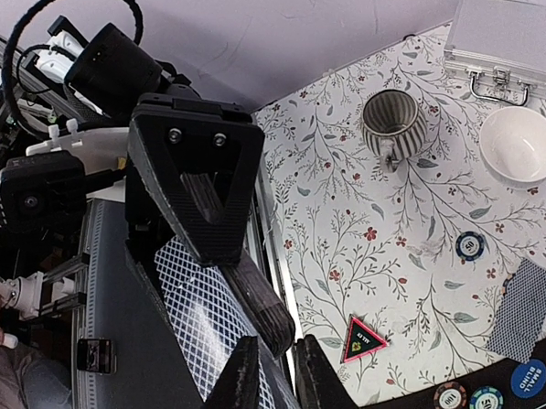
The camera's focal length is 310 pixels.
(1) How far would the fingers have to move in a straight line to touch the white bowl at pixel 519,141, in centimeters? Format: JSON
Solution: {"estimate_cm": 44.0}
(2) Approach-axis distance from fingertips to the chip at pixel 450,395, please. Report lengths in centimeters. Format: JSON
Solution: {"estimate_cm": 7.2}
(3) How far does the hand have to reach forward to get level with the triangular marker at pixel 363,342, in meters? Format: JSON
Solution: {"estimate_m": 0.173}
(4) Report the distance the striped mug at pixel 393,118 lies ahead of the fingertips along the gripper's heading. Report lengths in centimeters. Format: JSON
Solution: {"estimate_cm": 37.8}
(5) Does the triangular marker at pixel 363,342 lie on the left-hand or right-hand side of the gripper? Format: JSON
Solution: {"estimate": "right"}
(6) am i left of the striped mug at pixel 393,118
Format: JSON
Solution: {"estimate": true}
